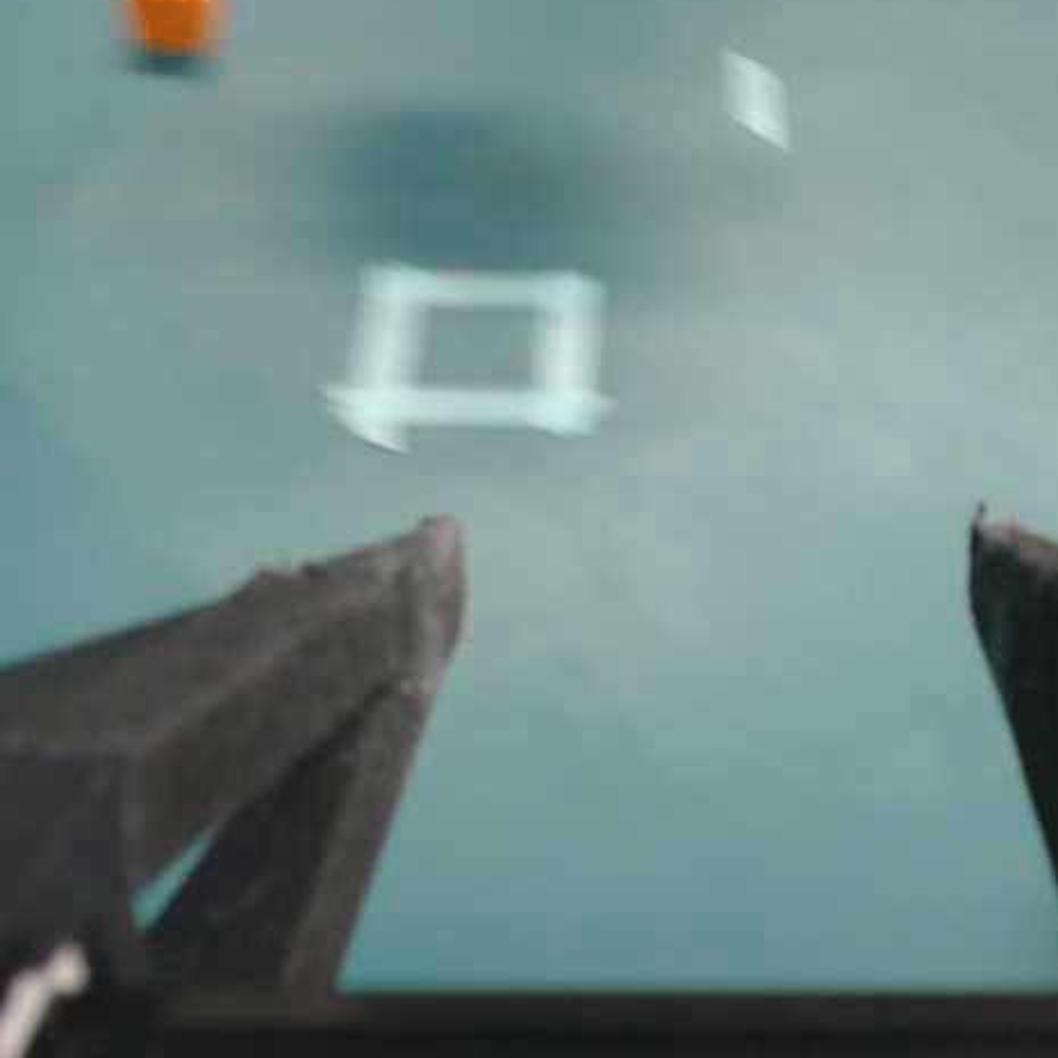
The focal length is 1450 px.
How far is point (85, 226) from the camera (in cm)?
46.0
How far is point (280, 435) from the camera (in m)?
0.419
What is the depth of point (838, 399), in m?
0.443
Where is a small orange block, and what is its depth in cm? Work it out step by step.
Location: (174, 1)
Edge pixels: (128, 10), (219, 10)
Size in pixels = 219 − 128 = 91 px
Physical size ≈ 3.0 cm
Depth = focal length × physical size ÷ size in pixels = 1450 × 3.0 ÷ 91 = 47.8 cm
